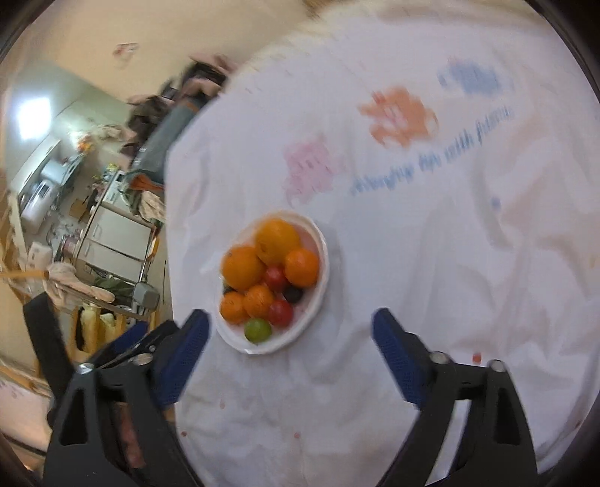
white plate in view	1
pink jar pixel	no pink jar visible
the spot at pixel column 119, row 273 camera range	1.903 meters
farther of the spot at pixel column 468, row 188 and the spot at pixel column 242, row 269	the spot at pixel column 242, row 269
